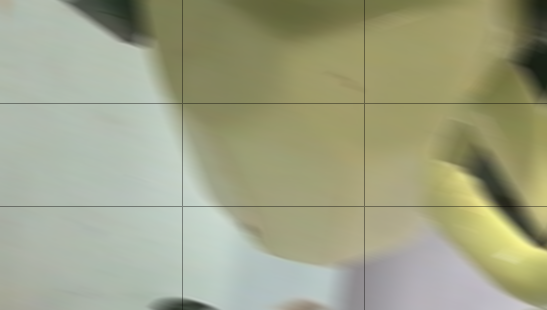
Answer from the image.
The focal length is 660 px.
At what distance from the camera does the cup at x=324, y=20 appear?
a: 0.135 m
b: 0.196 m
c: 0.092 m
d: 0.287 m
c
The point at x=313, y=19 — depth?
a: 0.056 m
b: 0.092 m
b
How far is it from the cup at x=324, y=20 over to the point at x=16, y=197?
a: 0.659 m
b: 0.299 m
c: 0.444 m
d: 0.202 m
c
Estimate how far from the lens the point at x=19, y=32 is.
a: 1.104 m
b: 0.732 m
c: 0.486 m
c
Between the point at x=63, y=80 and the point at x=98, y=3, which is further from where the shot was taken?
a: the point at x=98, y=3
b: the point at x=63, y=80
b
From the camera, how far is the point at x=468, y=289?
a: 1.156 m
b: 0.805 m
b
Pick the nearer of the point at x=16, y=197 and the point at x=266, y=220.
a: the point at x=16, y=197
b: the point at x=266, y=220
b
